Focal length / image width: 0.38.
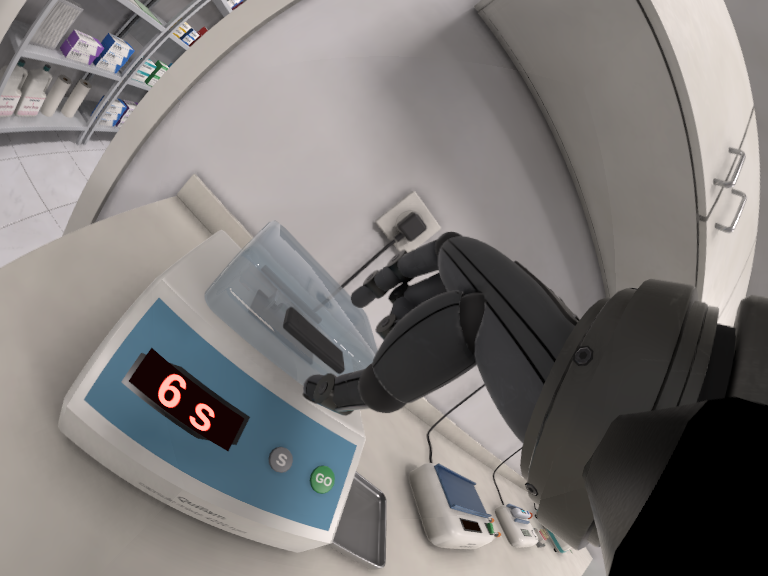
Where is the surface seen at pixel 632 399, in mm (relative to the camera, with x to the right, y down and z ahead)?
(36, 16, 30)

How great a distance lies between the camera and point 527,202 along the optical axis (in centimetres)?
52.4

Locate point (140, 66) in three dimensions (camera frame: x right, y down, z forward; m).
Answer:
(-1.528, -1.390, 1.010)

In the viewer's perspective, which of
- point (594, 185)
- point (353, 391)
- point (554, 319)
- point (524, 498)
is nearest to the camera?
point (554, 319)

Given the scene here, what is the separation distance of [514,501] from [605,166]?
3.697 feet

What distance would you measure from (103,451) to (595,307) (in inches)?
8.56

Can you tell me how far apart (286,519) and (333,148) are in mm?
466

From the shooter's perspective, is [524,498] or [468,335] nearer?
[468,335]

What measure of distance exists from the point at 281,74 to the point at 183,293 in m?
0.40

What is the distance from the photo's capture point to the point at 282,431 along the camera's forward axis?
171 mm

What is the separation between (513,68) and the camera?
40.8 cm

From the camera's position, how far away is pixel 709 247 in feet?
0.87

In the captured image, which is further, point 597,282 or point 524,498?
point 524,498

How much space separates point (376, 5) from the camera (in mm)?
329

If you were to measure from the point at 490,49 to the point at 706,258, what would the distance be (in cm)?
52.5

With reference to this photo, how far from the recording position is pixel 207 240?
21.8 cm

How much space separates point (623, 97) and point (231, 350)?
1.786ft

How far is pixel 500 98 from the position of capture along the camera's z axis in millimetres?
431

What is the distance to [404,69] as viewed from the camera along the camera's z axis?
1.274 feet

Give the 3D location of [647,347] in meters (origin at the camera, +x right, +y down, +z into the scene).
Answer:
(0.041, 0.009, 0.032)

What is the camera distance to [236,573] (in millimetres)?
116

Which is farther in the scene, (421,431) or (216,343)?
(421,431)

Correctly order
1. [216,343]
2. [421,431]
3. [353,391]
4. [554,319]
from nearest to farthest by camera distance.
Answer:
1. [554,319]
2. [353,391]
3. [216,343]
4. [421,431]
